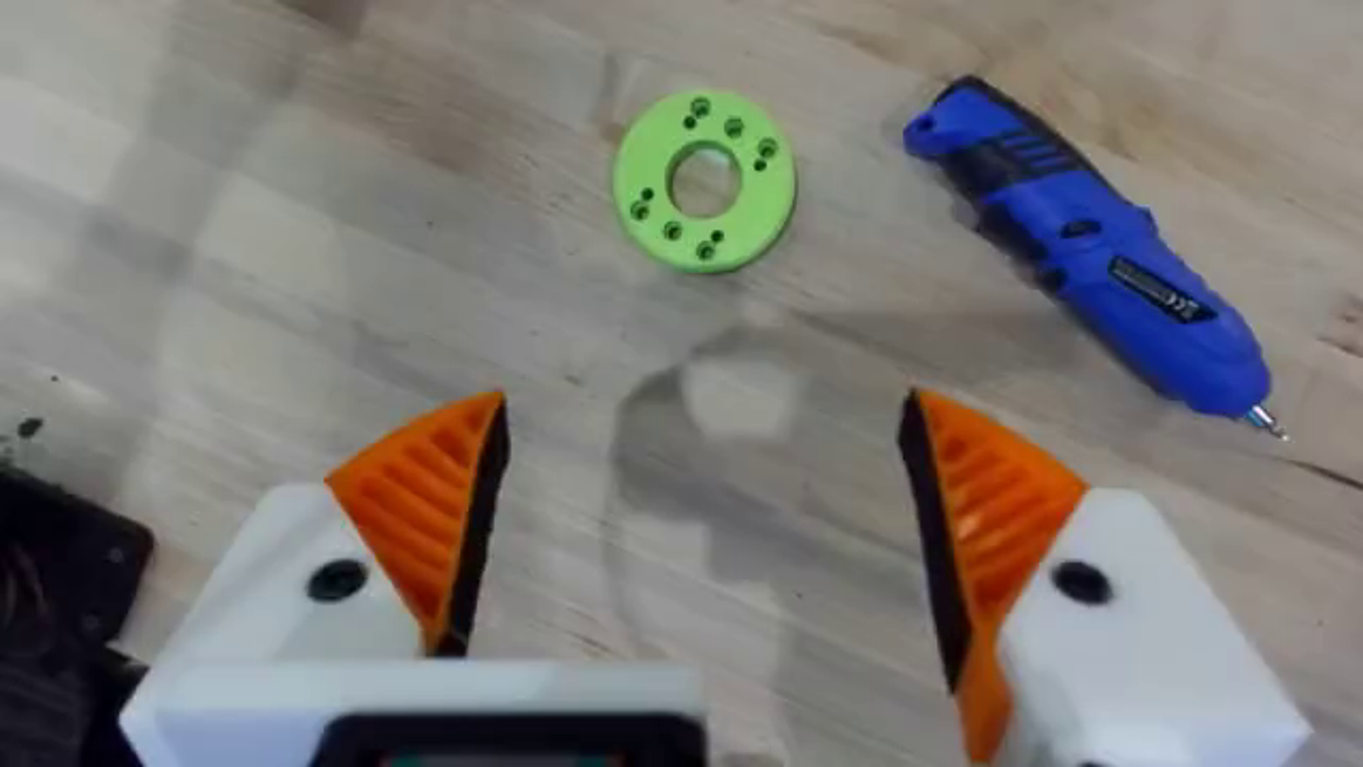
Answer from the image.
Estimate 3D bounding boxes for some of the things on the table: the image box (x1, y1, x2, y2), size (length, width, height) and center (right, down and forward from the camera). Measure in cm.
blue electric screwdriver: [903, 77, 1288, 439]; [21.1, 5.0, 4.8]; [19.2, -5.6, 36.2] cm
black plastic part: [975, 205, 1046, 264]; [3.4, 1.0, 3.6]; [15.4, -7.1, 37.0] cm
green ring: [613, 92, 797, 273]; [8.6, 8.5, 2.2]; [1.2, -9.9, 38.6] cm

